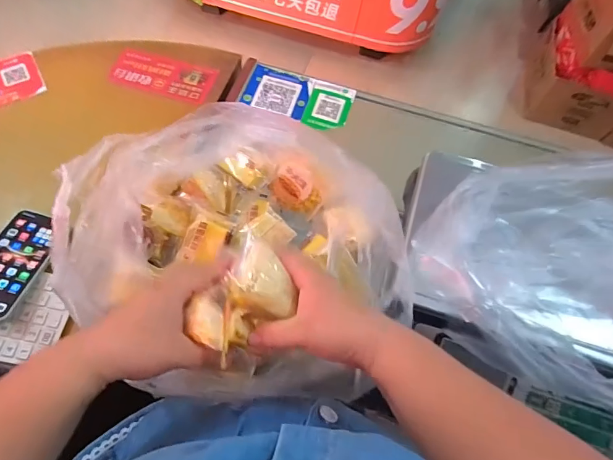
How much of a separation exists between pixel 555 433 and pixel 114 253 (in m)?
0.462

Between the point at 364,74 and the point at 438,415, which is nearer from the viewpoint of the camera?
the point at 438,415

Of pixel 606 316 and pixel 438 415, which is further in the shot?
pixel 606 316

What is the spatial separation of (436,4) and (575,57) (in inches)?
24.73

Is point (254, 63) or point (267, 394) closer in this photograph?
point (267, 394)

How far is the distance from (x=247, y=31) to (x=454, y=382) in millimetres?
2113

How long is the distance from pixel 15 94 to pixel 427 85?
6.344 ft

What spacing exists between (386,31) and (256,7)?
0.654m

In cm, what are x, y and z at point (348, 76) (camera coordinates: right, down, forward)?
(21.5, -80.2, 211.7)

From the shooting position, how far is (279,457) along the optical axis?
0.822 feet

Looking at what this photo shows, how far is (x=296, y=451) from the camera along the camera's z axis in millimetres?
260

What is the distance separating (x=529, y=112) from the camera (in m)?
1.976

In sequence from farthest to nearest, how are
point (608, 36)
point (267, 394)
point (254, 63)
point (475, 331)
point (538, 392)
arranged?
1. point (608, 36)
2. point (254, 63)
3. point (538, 392)
4. point (475, 331)
5. point (267, 394)

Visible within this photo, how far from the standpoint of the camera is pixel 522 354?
0.423 meters

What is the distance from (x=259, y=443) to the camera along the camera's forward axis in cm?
25.6

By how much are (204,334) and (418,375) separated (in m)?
0.178

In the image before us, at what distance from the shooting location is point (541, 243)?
51.5 cm

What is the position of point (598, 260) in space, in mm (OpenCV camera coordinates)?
(347, 37, 505)

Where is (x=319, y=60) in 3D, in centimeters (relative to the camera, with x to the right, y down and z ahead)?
(6.2, -87.4, 207.8)

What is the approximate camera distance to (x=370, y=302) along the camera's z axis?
47.7cm

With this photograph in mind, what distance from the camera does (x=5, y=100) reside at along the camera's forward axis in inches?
26.83

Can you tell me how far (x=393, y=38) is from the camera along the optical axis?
1.939 meters

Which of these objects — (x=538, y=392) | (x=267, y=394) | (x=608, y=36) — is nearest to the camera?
(x=267, y=394)
